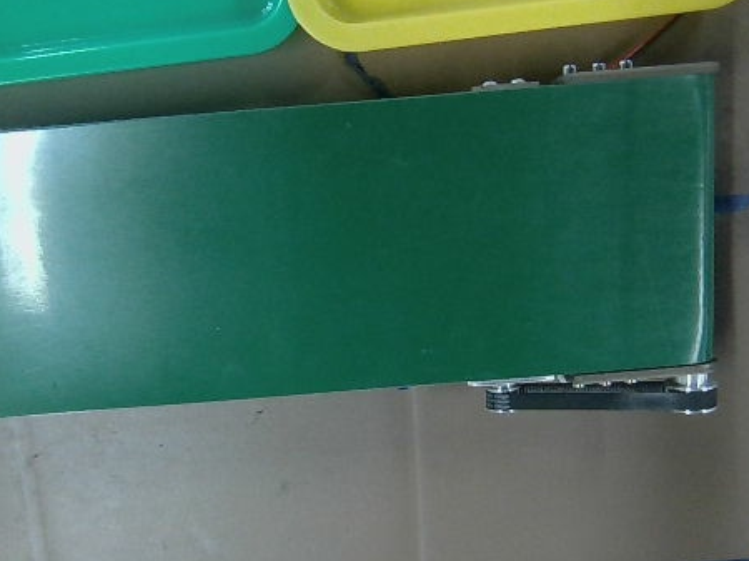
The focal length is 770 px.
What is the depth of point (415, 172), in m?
0.390
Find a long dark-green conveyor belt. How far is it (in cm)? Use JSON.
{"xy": [495, 235], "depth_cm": 39.6}
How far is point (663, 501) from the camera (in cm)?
50.3
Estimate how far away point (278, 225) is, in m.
0.394
